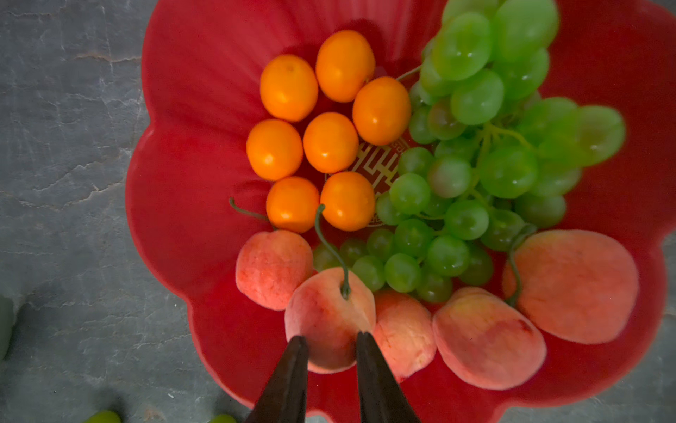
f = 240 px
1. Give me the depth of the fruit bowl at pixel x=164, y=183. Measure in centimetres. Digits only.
13
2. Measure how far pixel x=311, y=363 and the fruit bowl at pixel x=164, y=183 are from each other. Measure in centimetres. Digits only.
11
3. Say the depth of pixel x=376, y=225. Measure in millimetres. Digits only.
154
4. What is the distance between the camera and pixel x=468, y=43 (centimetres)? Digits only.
8
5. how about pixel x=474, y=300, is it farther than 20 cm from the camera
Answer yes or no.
No
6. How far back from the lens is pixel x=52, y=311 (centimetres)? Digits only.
20
